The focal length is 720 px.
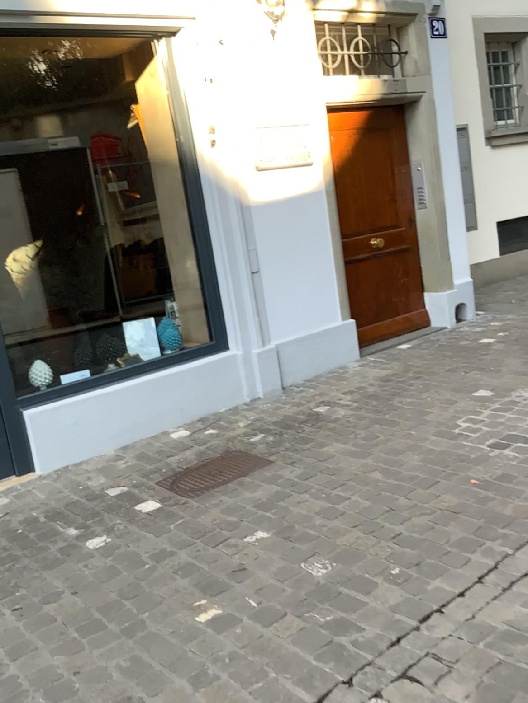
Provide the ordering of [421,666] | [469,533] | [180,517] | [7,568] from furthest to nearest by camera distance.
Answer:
[180,517]
[7,568]
[469,533]
[421,666]

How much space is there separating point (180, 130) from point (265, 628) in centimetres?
345

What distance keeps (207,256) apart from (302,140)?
104 cm

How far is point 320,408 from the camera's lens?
424 cm

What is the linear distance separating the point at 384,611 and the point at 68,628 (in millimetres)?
1022

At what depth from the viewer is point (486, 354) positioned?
4717 millimetres

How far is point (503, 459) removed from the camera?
3160 millimetres

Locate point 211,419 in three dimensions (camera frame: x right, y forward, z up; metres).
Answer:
(-0.32, 4.46, -0.41)

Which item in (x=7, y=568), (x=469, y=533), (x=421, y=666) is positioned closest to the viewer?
(x=421, y=666)

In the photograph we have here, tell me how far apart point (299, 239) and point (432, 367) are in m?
1.24

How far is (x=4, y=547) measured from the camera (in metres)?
3.04

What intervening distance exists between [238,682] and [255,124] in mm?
3534

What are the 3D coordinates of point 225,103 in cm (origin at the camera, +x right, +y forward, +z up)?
(-24, 448, 155)

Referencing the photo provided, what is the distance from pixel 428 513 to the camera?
2.79 meters

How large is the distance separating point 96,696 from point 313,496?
1.32m

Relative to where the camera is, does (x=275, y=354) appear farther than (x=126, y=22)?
Yes

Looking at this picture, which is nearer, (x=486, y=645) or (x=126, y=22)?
(x=486, y=645)

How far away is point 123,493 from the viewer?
345 centimetres

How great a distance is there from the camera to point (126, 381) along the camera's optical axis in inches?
168

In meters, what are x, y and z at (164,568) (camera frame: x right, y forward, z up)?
(-0.37, 2.70, -0.80)

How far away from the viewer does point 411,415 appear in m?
3.88

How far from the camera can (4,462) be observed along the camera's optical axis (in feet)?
13.1
